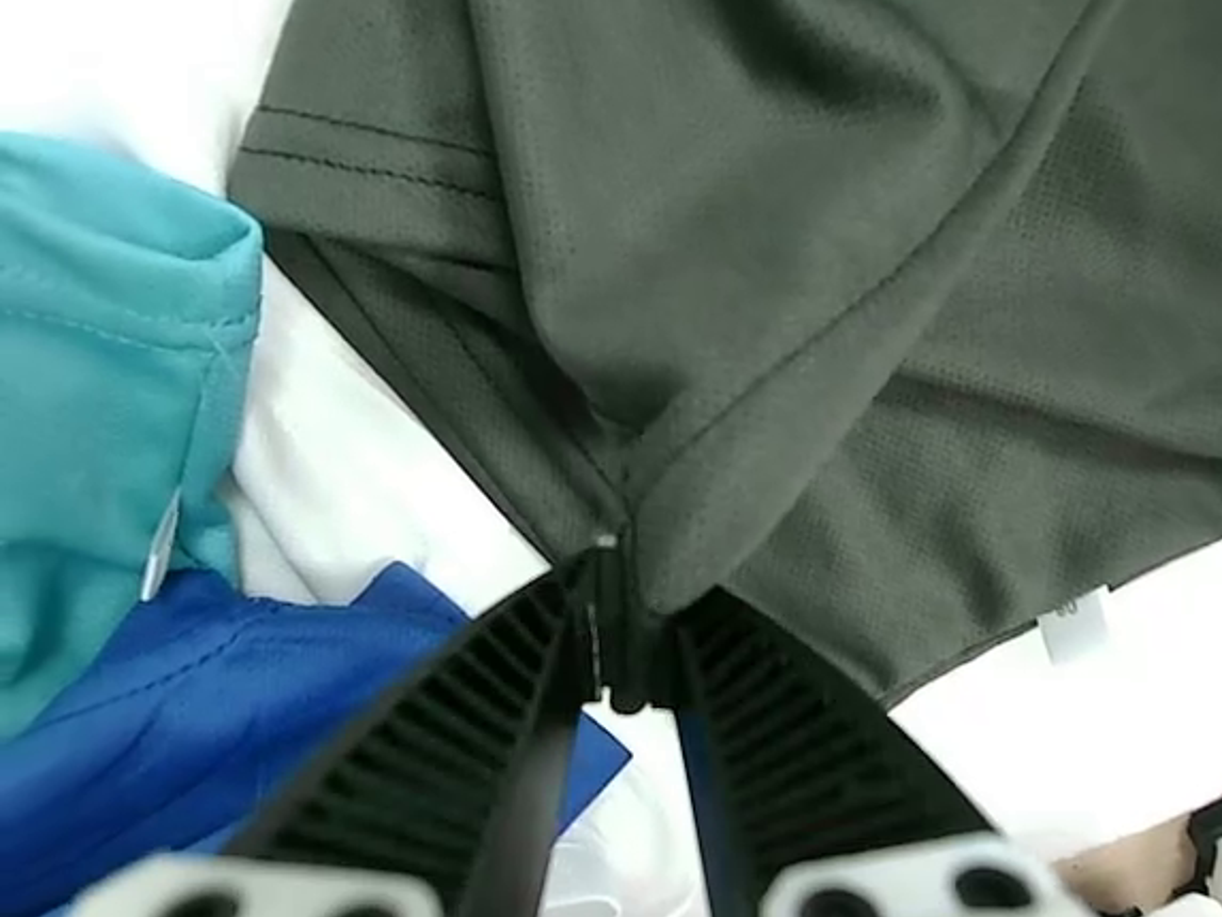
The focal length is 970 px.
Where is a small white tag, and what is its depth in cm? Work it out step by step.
Pixel: (1078, 625)
Opposite edges: (1045, 645), (1105, 617)
Size in the image = sqrt((1105 - 1045)**2 + (645 - 617)**2) = 66 px
Actual size ~ 1.4 cm
Distance = focal length * actual size / size in the image = 970 * 1.4 / 66 = 20.6 cm
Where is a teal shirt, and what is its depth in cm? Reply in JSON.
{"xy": [107, 423], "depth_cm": 16.3}
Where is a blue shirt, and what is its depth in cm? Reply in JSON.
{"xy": [212, 721], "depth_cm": 16.9}
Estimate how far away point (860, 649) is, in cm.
19.9
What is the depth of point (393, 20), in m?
0.150
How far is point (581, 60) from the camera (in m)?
0.151
